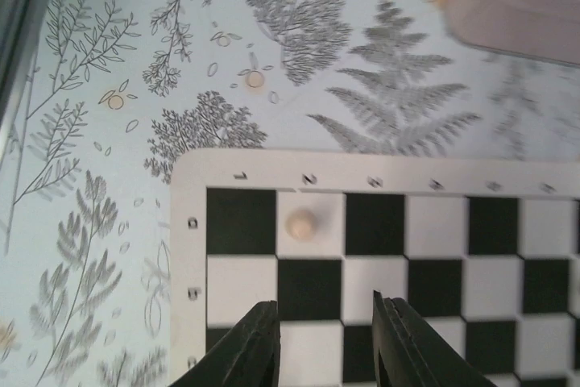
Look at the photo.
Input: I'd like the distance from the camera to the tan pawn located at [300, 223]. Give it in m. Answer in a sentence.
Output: Seen from the camera, the tan pawn located at [300, 223] lies at a depth of 0.188 m.
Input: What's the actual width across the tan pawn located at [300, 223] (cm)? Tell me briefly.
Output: The tan pawn located at [300, 223] is roughly 1.7 cm across.
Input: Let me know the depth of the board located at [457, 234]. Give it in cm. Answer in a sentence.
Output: The camera is separated from the board located at [457, 234] by 20.4 cm.
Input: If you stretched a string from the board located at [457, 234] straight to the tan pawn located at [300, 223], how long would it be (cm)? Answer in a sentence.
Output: A string stretched from the board located at [457, 234] to the tan pawn located at [300, 223] would measure 9.3 cm.
